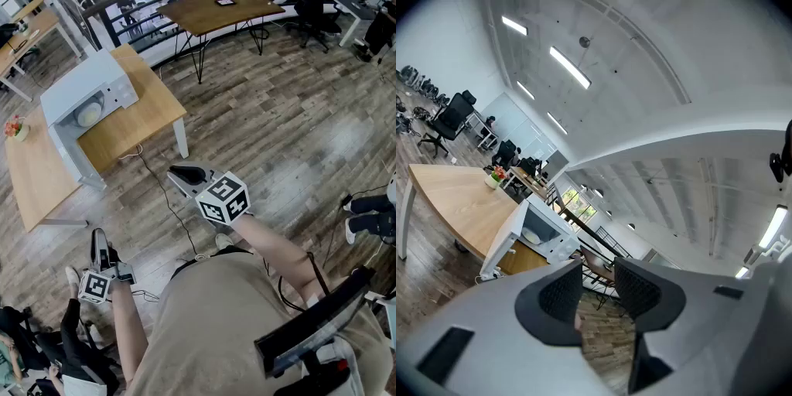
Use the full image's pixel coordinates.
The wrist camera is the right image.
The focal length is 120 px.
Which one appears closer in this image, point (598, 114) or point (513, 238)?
point (513, 238)

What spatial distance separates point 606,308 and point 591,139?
6.108 m

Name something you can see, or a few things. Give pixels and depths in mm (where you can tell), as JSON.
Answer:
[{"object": "plate", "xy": [531, 232], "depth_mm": 792}, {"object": "microwave", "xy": [550, 225]}]

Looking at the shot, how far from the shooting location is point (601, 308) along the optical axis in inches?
74.84

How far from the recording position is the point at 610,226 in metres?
7.548

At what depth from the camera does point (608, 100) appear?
283.9cm

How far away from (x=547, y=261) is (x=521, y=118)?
660.5 cm

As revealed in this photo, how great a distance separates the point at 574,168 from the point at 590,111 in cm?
250.0

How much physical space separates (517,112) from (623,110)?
16.756ft

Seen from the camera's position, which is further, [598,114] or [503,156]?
[598,114]

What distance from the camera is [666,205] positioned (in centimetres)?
450.7

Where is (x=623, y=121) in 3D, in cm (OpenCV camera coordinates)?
(88.9, -231.3, 312.1)

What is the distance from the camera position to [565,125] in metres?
5.522

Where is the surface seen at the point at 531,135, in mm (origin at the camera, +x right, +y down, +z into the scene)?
(-3077, -3124, 5010)

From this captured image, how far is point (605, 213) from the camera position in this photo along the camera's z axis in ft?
24.920

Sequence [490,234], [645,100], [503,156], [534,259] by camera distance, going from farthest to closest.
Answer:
[503,156] → [645,100] → [534,259] → [490,234]

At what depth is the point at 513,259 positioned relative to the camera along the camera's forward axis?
0.524 meters

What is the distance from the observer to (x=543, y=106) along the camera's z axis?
4.982 meters
